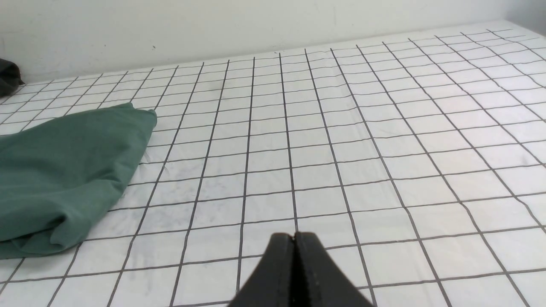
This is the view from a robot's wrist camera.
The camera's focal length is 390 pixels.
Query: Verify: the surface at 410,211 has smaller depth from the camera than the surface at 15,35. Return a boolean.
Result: true
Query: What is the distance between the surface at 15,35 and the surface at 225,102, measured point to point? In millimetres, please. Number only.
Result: 436
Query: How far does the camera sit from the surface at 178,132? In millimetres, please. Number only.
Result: 498
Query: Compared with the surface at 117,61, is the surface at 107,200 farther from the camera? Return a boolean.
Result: false
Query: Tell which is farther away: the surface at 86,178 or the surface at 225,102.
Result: surface at 225,102
